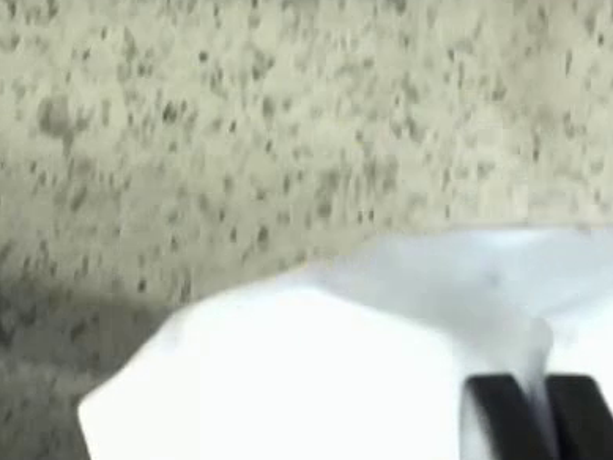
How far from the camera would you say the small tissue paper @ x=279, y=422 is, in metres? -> It's 0.193 m away.
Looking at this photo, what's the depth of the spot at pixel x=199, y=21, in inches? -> Estimated at 13.8 in.
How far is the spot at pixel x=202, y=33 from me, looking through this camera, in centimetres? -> Approximately 35.1 cm.
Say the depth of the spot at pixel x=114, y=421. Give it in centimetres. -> Looks like 20.0 cm.
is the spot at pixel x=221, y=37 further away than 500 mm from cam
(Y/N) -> N
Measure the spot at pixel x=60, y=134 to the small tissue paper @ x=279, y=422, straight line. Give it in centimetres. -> They're about 19.6 cm apart.
